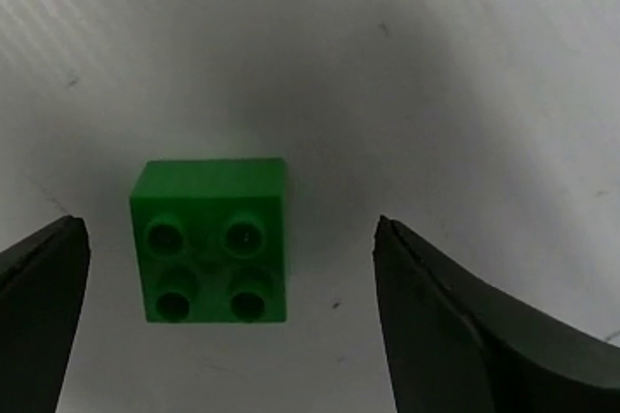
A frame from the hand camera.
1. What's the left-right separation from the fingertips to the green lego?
left: 0.3cm
